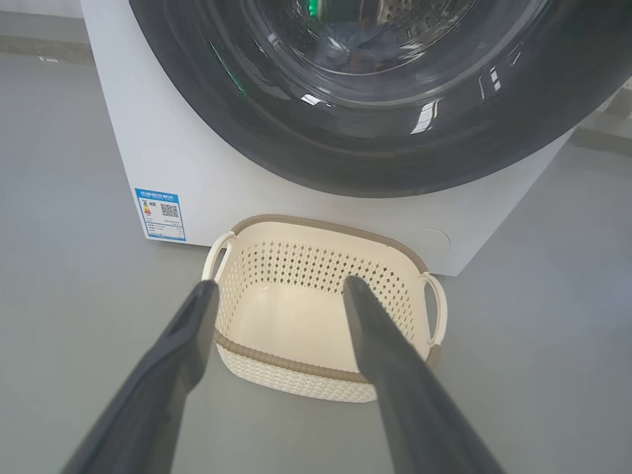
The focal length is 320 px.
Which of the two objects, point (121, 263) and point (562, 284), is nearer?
point (121, 263)

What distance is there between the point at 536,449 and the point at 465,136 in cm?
41.0

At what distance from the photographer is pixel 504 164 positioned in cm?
37.3

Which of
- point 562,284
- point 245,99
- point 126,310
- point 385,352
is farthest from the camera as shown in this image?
point 562,284

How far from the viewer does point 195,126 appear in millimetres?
381

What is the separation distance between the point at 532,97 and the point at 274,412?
1.473ft

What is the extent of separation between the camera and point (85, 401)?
36.4cm

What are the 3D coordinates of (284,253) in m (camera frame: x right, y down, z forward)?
(-0.048, 0.026, 0.496)

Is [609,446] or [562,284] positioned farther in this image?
[562,284]

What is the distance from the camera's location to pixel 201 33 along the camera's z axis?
29.5cm

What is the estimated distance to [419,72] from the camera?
36.9cm

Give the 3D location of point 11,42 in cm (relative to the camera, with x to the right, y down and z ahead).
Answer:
(-89.1, -57.3, 82.9)

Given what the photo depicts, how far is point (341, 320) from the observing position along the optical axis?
0.510 metres

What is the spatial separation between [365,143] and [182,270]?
35.4 cm

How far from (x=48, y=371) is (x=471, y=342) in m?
0.603

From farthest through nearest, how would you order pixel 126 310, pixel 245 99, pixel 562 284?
pixel 562 284 > pixel 126 310 > pixel 245 99

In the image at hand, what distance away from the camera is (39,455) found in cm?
32.0

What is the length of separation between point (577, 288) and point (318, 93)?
0.654 metres

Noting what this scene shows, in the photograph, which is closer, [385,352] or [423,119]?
[385,352]

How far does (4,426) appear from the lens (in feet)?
1.078

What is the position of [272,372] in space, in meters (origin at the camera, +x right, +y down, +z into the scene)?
(-0.044, 0.139, 0.330)

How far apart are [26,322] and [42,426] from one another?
152 millimetres

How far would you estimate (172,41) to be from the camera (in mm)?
289
